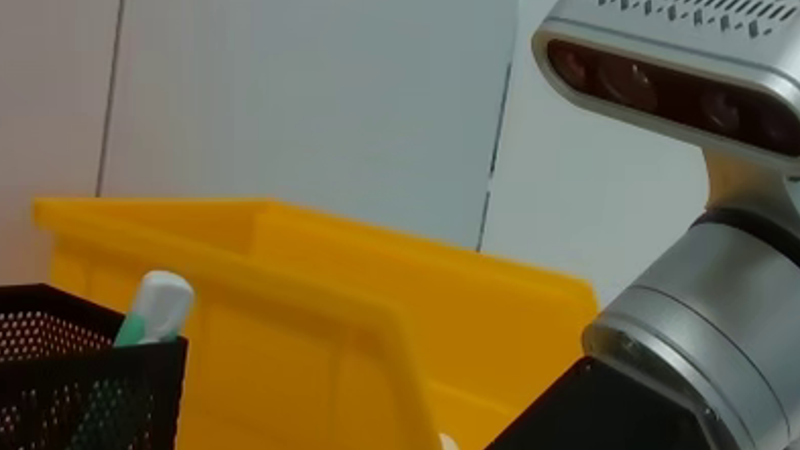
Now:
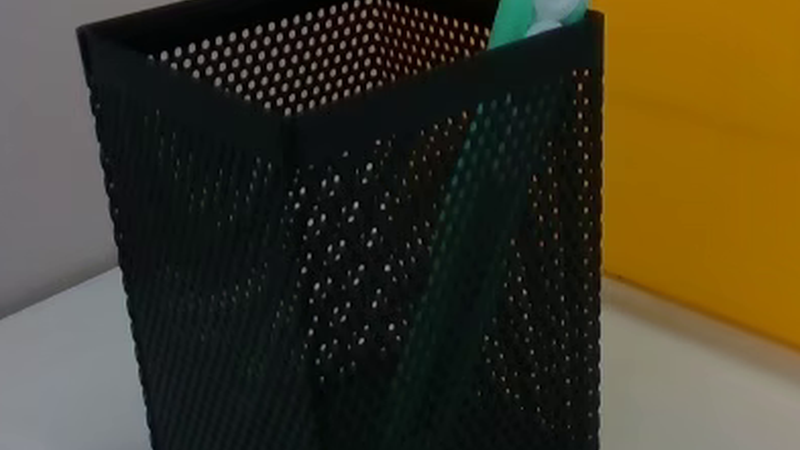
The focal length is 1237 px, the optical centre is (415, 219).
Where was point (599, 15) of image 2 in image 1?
[185, 340]
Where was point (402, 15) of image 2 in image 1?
[60, 326]
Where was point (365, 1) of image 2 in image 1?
[36, 313]
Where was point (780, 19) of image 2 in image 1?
[317, 370]
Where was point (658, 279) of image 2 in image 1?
out of view
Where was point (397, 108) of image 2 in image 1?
[42, 374]
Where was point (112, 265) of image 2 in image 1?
out of view
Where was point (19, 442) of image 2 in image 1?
out of view
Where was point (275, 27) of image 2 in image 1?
out of view
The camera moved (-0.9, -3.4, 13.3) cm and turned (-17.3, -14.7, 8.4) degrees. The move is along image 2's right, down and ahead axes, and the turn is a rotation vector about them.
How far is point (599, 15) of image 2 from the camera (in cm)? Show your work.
Same point in image 1: (185, 340)
Lens distortion: small
With the camera's turn undone = (185, 340) rotated by (17.3, 14.7, -8.4) degrees = (498, -28)
Disparity in x = 498 - 599 = -101 px
Pixels from centre = 498 - 415 = 83 px
Depth = (focal length * move right - pixels from centre * move ahead) / disparity = (1237 * (-0.9) - 83 * 13.3) / (-101) = (-1113.3 - 1103.9) / (-101) = -2217.2 / (-101) = 22.0 cm
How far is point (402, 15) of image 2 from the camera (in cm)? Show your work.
Same point in image 1: (60, 326)
Lens distortion: small
With the camera's turn undone = (60, 326) rotated by (17.3, 14.7, -8.4) degrees = (377, -23)
Disparity in y = -23 - 15 = -38 px
Pixels from centre = -23 - 219 = -242 px
Depth = (focal length * move down - pixels from centre * move ahead) / disparity = (1237 * (-3.4) - (-242) * 13.3) / (-38) = (-4205.8 - (-3218.6)) / (-38) = -987.2 / (-38) = 26.0 cm
